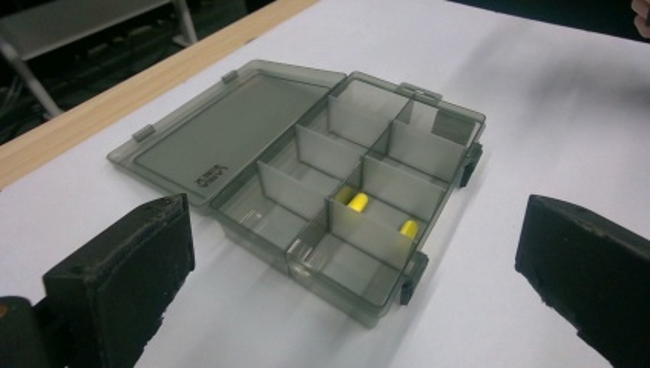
what is distance between pixel 489,85 and pixel 563,249
Use centimeters. A rough figure will do. Just the number.
Answer:
36
Depth reading at pixel 489,85, in centimeters? A rough figure will do. Just the number.
Answer:
38
Judging from the image, how far is pixel 492,258 from pixel 190,149, in centimeters? A rough figure will do. Just the number.
Answer:
27
Farther one, pixel 0,123 or pixel 265,80?
Answer:
pixel 0,123
Using depth, how far is pixel 265,80 from pixel 149,229, in centimeters? A rough figure will do. Just the number.
Answer:
33
